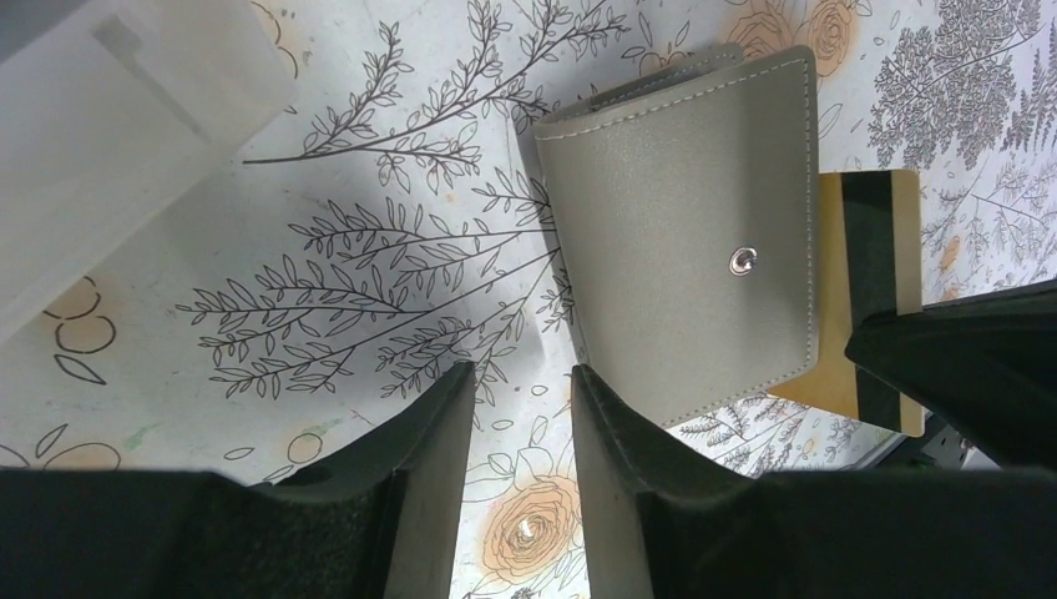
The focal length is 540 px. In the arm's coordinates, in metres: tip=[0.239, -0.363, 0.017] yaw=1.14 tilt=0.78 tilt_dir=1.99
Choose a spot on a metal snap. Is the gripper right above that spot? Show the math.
Metal snap: at (744, 261)
Spot straight below the gripper: (504, 359)
Error right in the image: about 0.060 m
Error up in the image: about 0.028 m
Image right, in the arm's axes = (cos(yaw), sin(yaw)) = (cos(1.14), sin(1.14)) = (0.418, 0.909)
Image up, in the arm's axes = (-sin(yaw), cos(yaw)) = (-0.909, 0.418)
Move = error right * image right + error up * image up = 0.060 * (0.418, 0.909) + 0.028 * (-0.909, 0.418) = (0.000, 0.066) m
New position = tip + move = (0.239, -0.363) + (0.000, 0.066) = (0.239, -0.297) m
Distance to move = sqrt(0.000^2 + 0.066^2) = 0.066 m
Lined up (within 0.02 m)? 0.066 >= 0.02, so no
